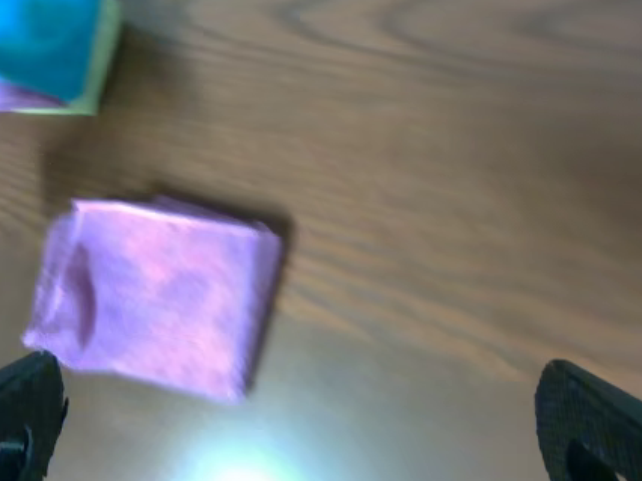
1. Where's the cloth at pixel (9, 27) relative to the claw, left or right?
Left!
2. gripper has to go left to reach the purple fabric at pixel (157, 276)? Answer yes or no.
Yes.
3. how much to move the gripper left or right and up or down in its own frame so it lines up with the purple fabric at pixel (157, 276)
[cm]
It's 9.4 centimeters to the left and 10.3 centimeters down in the gripper's frame.
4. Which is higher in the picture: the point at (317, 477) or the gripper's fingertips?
The gripper's fingertips are higher in the picture.
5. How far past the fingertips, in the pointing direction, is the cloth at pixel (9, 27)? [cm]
Roughly 36.6 centimeters.
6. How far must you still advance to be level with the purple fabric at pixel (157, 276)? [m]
It's 0.211 meters.
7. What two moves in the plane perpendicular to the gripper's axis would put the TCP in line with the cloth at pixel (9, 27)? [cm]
The in-plane displacement from the gripper axis to the cloth at pixel (9, 27) amounts to 24.4 centimeters to the left and 4.6 centimeters up.
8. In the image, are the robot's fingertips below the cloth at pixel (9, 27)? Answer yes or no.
Yes.
